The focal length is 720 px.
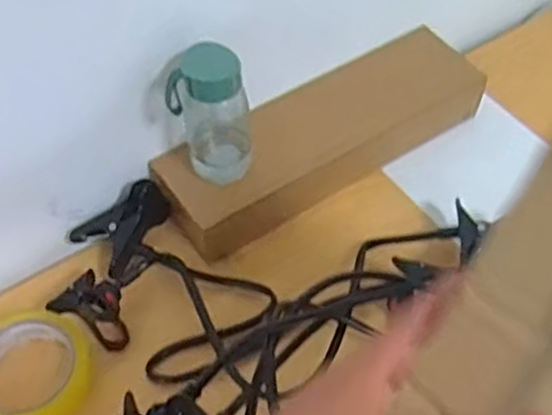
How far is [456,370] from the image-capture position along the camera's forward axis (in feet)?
1.140

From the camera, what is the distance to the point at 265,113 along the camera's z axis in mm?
844

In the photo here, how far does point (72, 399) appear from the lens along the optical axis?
69.4cm

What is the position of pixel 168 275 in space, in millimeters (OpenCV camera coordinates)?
(-114, 72, 763)

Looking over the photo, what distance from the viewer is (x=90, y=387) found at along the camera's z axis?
2.351 ft

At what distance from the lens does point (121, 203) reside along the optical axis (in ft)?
2.649

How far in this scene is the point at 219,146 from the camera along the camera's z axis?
787 millimetres

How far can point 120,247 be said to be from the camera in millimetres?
771

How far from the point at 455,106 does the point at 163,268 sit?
41.1 centimetres

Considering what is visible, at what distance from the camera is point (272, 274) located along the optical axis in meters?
0.822

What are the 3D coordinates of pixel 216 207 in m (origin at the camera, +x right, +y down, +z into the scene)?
(-0.064, -0.001, 0.768)

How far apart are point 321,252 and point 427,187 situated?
156 millimetres

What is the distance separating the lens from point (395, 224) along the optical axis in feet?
2.791

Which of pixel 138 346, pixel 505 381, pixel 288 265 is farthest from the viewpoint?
pixel 288 265

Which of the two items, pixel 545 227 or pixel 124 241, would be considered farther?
pixel 124 241

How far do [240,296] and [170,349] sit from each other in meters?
0.108

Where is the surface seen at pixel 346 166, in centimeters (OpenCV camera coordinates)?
(8.2, -4.8, 82.8)

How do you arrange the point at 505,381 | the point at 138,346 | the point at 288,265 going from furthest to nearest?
the point at 288,265, the point at 138,346, the point at 505,381

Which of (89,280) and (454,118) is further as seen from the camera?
(454,118)

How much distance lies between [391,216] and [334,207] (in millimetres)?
70

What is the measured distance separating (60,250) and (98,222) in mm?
53

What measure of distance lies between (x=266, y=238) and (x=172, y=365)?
7.33 inches

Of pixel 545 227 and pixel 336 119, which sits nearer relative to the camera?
pixel 545 227
